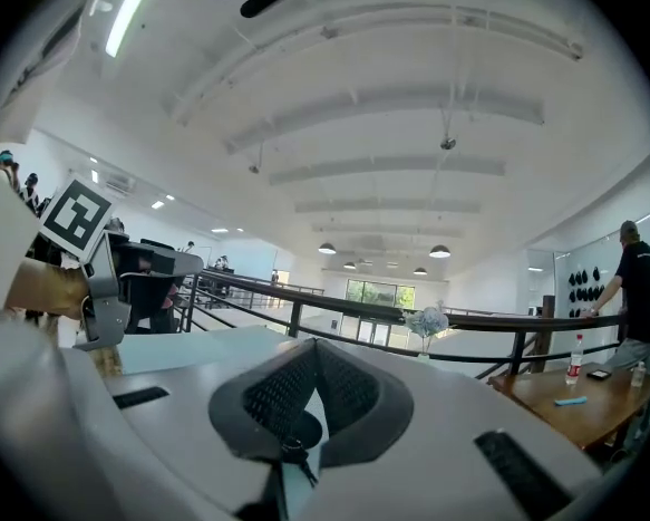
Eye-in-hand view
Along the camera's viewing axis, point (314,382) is 0.10 meters out.
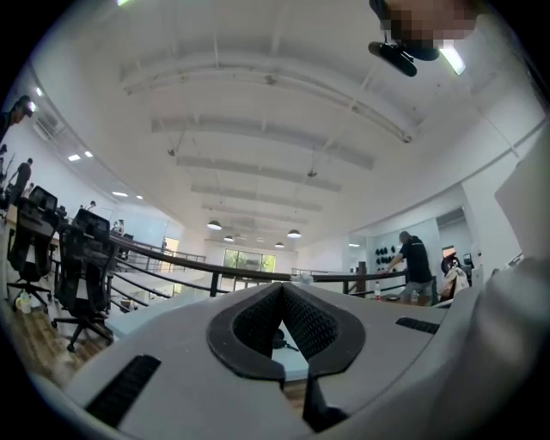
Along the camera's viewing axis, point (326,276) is 1.27 meters out.
